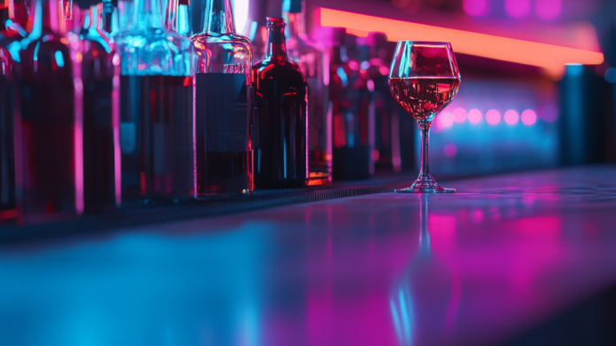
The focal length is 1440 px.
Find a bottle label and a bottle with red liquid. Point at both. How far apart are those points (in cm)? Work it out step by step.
Bottle label: at (222, 112), depth ≈ 164.8 cm
Bottle with red liquid: at (97, 90), depth ≈ 149.4 cm
Gap across the image ≈ 10.7 cm
Depth gap = 164.8 - 149.4 = 15.4 cm
Straight-line distance = √(gap across the image² + depth gap²) = √(10.7² + 15.4²) = 18.8 cm
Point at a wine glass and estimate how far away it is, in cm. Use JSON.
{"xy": [424, 94], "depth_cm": 183.6}
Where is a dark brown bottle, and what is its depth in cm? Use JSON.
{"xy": [279, 116], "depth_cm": 175.8}
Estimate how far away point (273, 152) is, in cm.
177.9
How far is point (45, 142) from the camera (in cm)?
145.1
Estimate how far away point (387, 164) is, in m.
2.15
